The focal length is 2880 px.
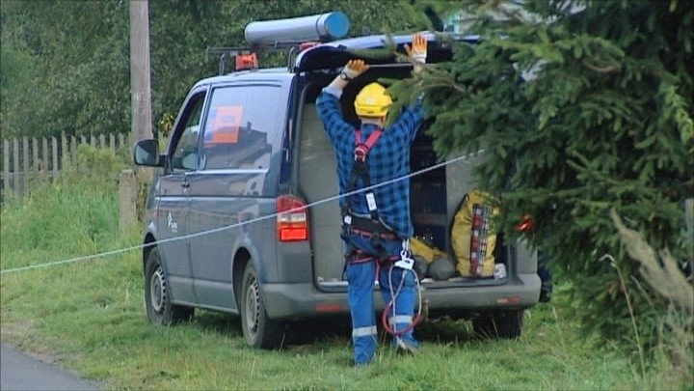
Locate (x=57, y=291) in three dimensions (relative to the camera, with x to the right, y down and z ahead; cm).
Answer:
(-274, 90, 2725)

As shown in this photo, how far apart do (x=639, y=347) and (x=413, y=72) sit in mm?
1684

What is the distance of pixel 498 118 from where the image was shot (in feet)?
37.9

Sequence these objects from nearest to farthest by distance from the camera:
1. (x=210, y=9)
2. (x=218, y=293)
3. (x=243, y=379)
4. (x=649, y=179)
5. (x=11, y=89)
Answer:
(x=649, y=179), (x=243, y=379), (x=218, y=293), (x=210, y=9), (x=11, y=89)

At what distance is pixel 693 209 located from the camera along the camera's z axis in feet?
35.2

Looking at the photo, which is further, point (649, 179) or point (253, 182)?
point (253, 182)

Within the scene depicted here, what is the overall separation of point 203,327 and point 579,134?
38.7ft

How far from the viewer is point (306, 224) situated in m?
18.7

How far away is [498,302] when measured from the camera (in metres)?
19.3

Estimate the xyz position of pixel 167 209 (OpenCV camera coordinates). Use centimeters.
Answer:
(-142, 11, 2267)

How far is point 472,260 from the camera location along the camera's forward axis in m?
19.5

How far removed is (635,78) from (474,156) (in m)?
1.68

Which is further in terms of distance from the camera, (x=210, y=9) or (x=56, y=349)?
(x=210, y=9)

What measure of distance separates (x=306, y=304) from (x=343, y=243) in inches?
24.5

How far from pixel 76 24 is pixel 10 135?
4.87m

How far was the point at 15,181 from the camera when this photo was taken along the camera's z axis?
40719 mm

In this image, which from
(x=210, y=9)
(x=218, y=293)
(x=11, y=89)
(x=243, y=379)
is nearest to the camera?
(x=243, y=379)

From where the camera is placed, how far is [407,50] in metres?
15.2

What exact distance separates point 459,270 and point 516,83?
822 cm

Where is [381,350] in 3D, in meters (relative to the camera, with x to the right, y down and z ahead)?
(0.22, 1.00, 18.50)

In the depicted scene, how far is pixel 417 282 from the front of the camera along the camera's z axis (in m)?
18.5

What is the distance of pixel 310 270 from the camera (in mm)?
18812

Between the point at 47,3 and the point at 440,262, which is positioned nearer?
the point at 440,262
